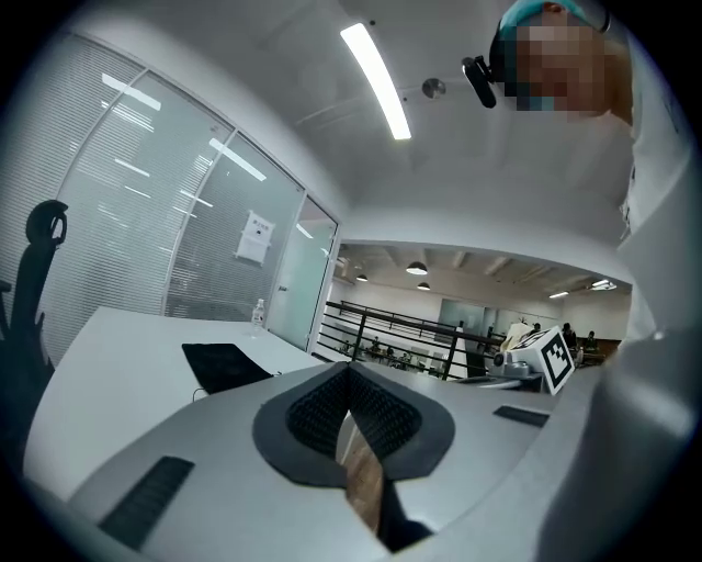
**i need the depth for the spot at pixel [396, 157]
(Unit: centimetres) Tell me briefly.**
The depth of the spot at pixel [396, 157] is 231.9 cm.

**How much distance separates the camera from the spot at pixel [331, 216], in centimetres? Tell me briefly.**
In camera coordinates, the spot at pixel [331, 216] has a depth of 260.4 cm.

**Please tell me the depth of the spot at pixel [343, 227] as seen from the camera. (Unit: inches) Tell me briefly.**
The camera sees the spot at pixel [343, 227] at a depth of 114.4 in.

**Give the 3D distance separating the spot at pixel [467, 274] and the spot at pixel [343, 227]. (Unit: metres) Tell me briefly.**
Going straight from the spot at pixel [467, 274] to the spot at pixel [343, 227] covers 4.956 m.

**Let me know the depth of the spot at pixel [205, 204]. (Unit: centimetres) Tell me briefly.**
The estimated depth of the spot at pixel [205, 204] from the camera is 107.0 cm.

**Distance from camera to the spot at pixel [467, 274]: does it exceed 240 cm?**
Yes

